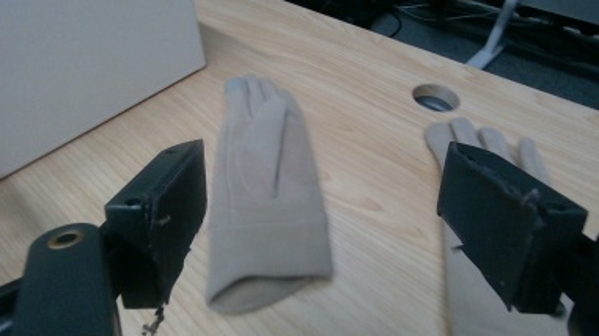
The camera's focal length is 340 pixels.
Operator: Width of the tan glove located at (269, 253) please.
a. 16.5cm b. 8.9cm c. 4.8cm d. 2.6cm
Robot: b
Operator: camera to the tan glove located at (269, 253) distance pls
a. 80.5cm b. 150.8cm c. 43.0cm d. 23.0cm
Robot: d
